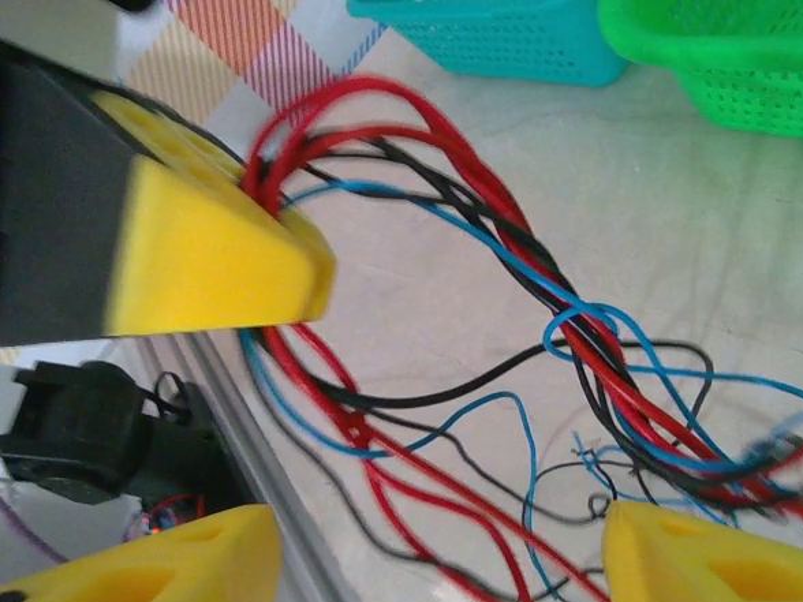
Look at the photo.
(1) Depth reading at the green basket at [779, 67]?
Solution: Looks like 21.8 centimeters.
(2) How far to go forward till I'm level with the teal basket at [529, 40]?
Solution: Around 34.5 centimeters forward.
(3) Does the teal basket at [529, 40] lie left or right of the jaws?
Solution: The teal basket at [529, 40]? right.
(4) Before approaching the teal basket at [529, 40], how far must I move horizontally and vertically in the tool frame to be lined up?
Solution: Aligning the claw with the teal basket at [529, 40] in gripper coordinates takes 6.4 centimeters right and 8.9 centimeters up.
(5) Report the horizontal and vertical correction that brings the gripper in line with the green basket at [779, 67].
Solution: Move 14.0 centimeters right and 7.3 centimeters up to align with the green basket at [779, 67].
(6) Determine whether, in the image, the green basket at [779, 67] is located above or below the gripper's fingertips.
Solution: The green basket at [779, 67] appears above the gripper's fingertips in the image.
